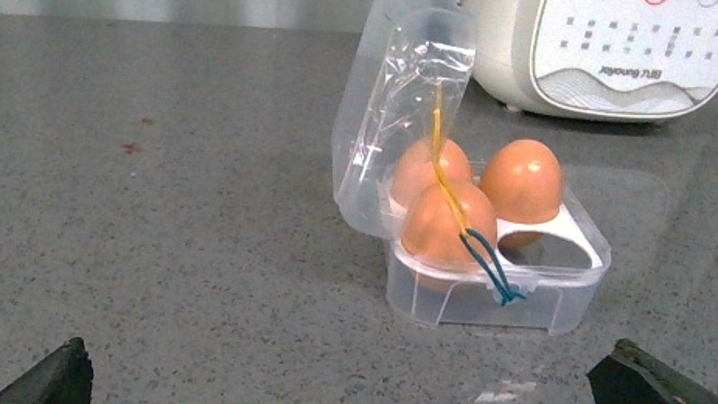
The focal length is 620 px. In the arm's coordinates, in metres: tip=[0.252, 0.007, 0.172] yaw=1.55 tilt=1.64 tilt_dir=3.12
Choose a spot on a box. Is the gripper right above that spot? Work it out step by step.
Box: pixel (493, 296)
Spot straight below the gripper: below the picture
Error right in the picture ≈ 0.082 m
Error up in the picture ≈ 0.146 m
Picture right, in the arm's axes = (cos(yaw), sin(yaw)) = (cos(1.55), sin(1.55)) = (0.021, 1.000)
Picture up, in the arm's axes = (-sin(yaw), cos(yaw)) = (-1.000, 0.021)
Move = error right · picture right + error up · picture up = 0.082 · (0.021, 1.000) + 0.146 · (-1.000, 0.021) = (-0.144, 0.085) m
New position = tip + move = (0.252, 0.007) + (-0.144, 0.085) = (0.108, 0.092) m
Distance to move = √((-0.144)² + 0.085²) = 0.167 m
Lined up (within 0.02 m)? 0.167 ≥ 0.02, so no
